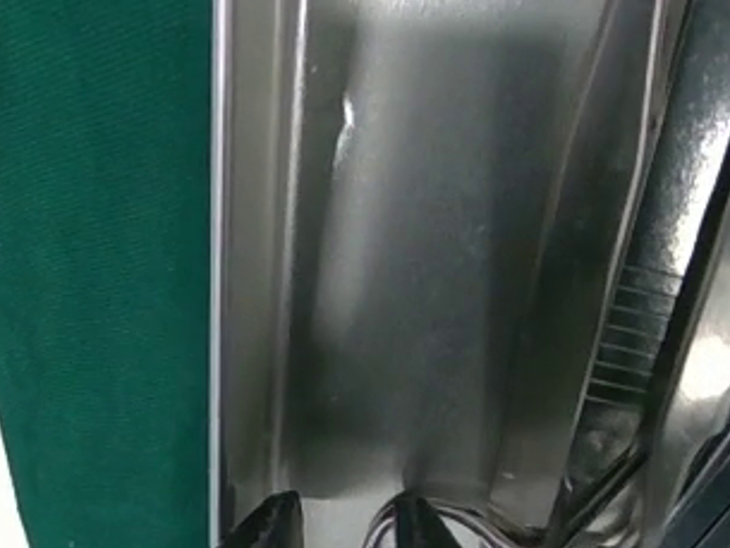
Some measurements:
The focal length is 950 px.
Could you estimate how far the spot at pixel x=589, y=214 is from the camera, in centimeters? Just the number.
11.9
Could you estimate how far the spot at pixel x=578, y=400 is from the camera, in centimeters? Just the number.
13.2
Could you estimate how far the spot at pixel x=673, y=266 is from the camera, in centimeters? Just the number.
11.8
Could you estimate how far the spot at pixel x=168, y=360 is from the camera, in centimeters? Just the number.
14.1
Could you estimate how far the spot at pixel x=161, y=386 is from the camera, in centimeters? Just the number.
14.3
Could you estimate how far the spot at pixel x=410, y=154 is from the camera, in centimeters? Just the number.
12.0
